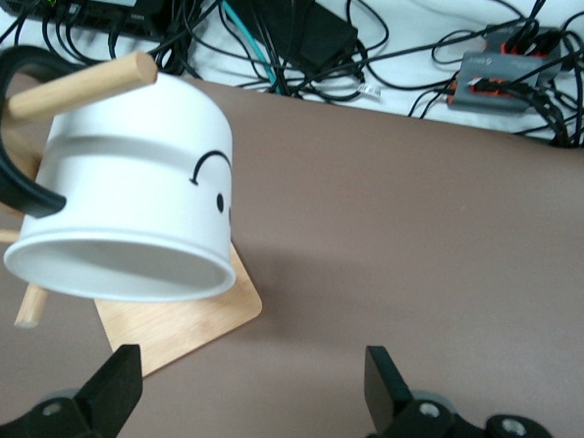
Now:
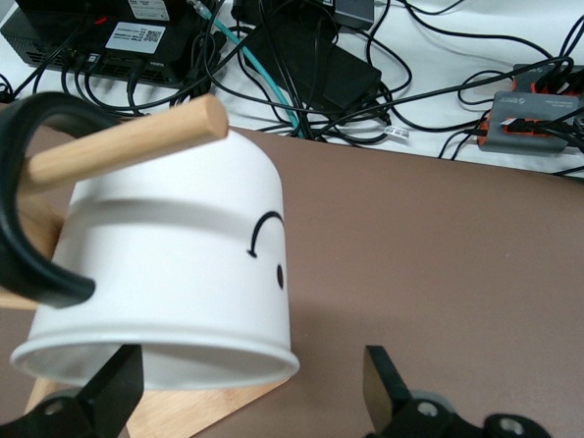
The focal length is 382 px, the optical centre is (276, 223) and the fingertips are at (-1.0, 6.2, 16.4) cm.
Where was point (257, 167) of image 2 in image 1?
[203, 112]
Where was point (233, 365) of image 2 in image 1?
[184, 277]
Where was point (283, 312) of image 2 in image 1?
[223, 231]
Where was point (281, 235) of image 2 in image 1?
[225, 171]
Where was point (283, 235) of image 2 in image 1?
[228, 171]
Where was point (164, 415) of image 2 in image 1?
[147, 343]
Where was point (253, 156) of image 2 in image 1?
[199, 102]
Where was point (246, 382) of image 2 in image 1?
[198, 295]
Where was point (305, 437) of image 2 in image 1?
[274, 370]
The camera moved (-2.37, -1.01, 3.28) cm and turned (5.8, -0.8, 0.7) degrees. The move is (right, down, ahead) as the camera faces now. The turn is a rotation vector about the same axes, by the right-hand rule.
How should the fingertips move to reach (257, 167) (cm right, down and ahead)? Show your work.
In image 1: (203, 112)
Lens distortion: small
With the camera's turn undone = (203, 112) rotated by (-5.8, 0.8, -0.7) degrees = (209, 154)
Disparity in x = 209 - 257 = -48 px
Pixels from centre = 209 - 276 = -67 px
Depth = (focal length × move right - pixels from centre × move ahead) / disparity = (382 × (-2.37) - (-67) × 3.28) / (-48) = (-905.34 - (-219.76)) / (-48) = -685.58 / (-48) = 14.3 cm
Right of the camera = (x - centre x) × depth / focal length = (257 - 276) × 14.3 / 382 = -0.7 cm
Down from the camera = (y - centre y) × depth / focal length = (167 - 223) × 14.3 / 382 = -2.1 cm
Offset = (right, down, depth) - fingertips = (-0.7, -2.1, 14.3) - (-1.0, 6.2, 16.4) = (0.3, -8.3, -2.1) cm
Between the fingers? no
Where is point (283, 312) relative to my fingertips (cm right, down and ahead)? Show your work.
In image 1: (223, 231)
Lens distortion: small
With the camera's turn undone = (223, 231) rotated by (-5.8, 0.8, -0.7) degrees = (228, 270)
Disparity in x = 228 - 283 = -55 px
Pixels from centre = 228 - 276 = -48 px
Depth = (focal length × move right - pixels from centre × move ahead) / disparity = (382 × (-2.37) - (-48) × 3.28) / (-55) = (-905.34 - (-157.44)) / (-55) = -747.9 / (-55) = 13.6 cm
Right of the camera = (x - centre x) × depth / focal length = (283 - 276) × 13.6 / 382 = 0.2 cm
Down from the camera = (y - centre y) × depth / focal length = (312 - 223) × 13.6 / 382 = 3.2 cm
Offset = (right, down, depth) - fingertips = (0.2, 3.2, 13.6) - (-1.0, 6.2, 16.4) = (1.2, -3.0, -2.8) cm
Between the fingers? no
